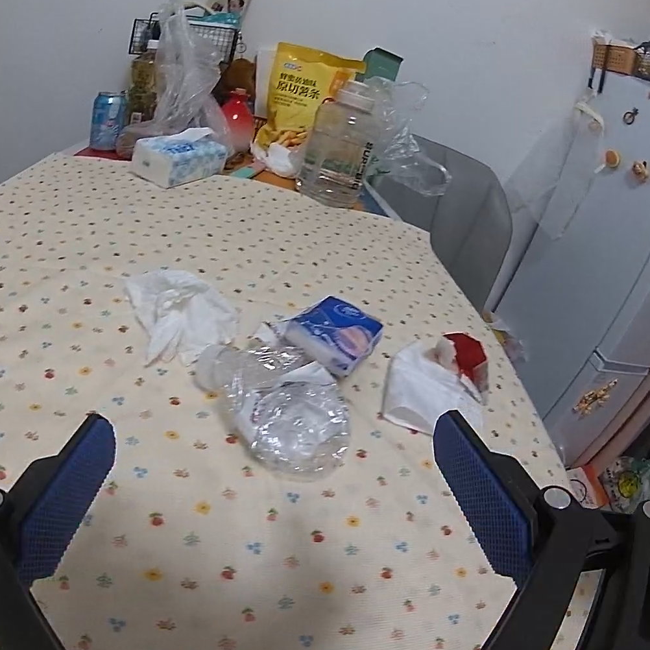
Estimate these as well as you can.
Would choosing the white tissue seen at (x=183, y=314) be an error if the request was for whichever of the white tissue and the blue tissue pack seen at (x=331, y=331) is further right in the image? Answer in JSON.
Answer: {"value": "yes"}
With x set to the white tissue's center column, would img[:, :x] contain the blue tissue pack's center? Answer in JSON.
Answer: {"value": "no"}
